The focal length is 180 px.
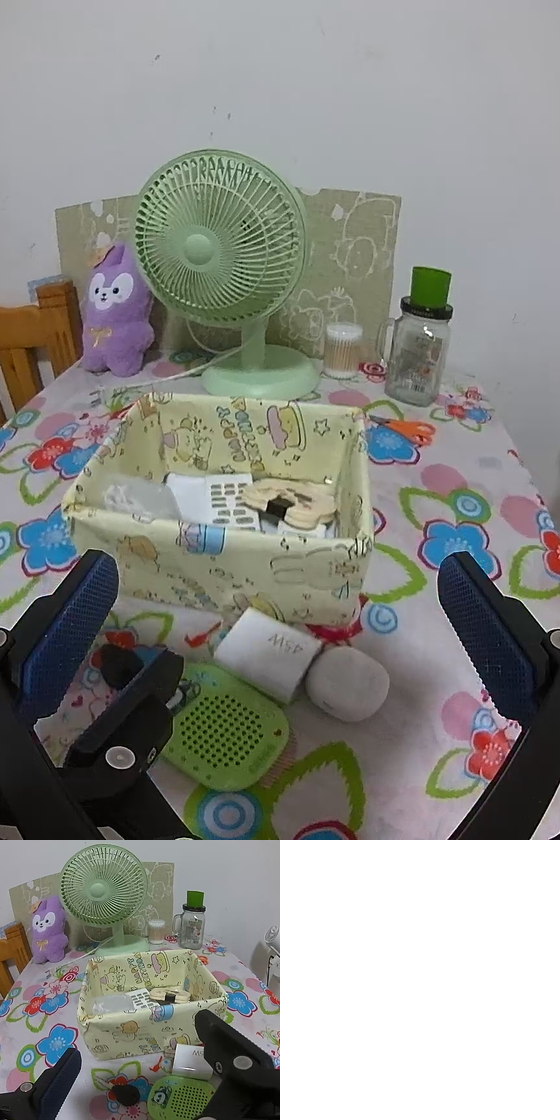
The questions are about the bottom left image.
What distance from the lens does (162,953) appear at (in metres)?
0.334

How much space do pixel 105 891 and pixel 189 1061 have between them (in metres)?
0.373

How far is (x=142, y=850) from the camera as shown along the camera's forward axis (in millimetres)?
498

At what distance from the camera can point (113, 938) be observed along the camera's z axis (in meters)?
0.549

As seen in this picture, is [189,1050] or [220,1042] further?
[189,1050]

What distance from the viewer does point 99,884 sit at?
35.3 cm

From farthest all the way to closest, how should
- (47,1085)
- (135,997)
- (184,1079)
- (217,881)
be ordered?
(217,881)
(135,997)
(184,1079)
(47,1085)

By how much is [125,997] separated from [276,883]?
2.911 ft

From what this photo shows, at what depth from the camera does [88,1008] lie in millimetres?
228

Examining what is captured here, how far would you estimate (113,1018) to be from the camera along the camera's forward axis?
198mm

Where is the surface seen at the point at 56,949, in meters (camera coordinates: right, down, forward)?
(-0.269, -0.103, 0.534)

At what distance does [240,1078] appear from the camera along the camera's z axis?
44mm

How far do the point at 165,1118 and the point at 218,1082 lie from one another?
94 millimetres

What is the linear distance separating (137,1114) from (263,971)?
3.319 ft

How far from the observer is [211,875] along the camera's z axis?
22.28 inches

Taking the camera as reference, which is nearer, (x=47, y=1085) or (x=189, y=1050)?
(x=47, y=1085)

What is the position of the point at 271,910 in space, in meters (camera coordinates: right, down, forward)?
(0.625, -0.361, 0.657)

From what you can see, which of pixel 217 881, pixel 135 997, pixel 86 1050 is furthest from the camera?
pixel 217 881

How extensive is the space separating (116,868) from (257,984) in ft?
1.452

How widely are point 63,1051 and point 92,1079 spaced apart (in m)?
0.078

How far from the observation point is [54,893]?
0.530 meters

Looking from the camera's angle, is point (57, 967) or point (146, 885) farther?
point (57, 967)

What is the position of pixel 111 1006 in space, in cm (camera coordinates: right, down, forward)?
(-3.8, 3.5, 23.2)
